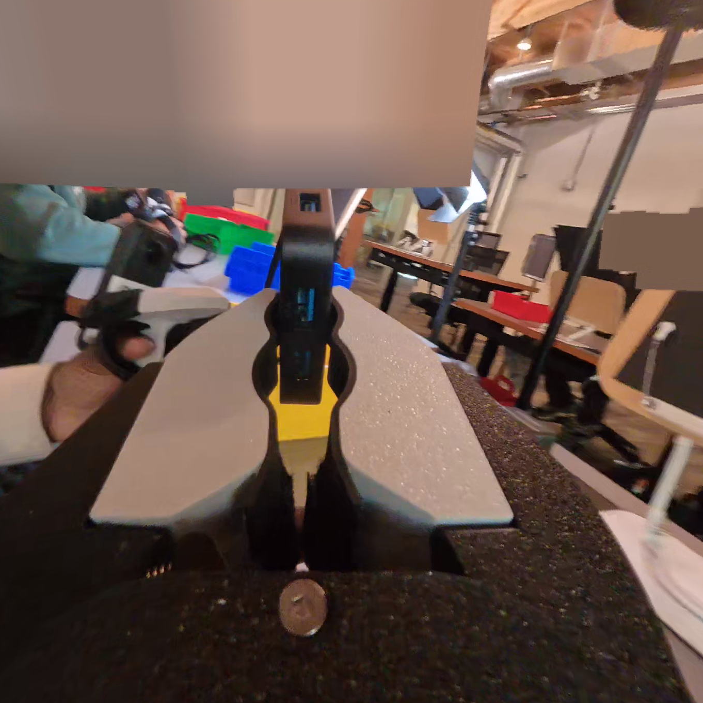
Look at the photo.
Need depth of the black switch at pixel (x=301, y=322) from the camera.

10.8 centimeters

Say the depth of pixel (x=575, y=517).

7.1 centimeters

depth of pixel (x=13, y=257)

73.3 centimeters

For this image, determine the depth of pixel (x=16, y=315).

84.3 centimeters

Report the depth value at pixel (x=427, y=295).

347.0 centimeters

Which is farther from the spot the photo was taken from, pixel (x=167, y=468) or pixel (x=698, y=561)?

pixel (x=698, y=561)

how far away is pixel (x=51, y=272) from the camera in this shot

78.9 centimeters

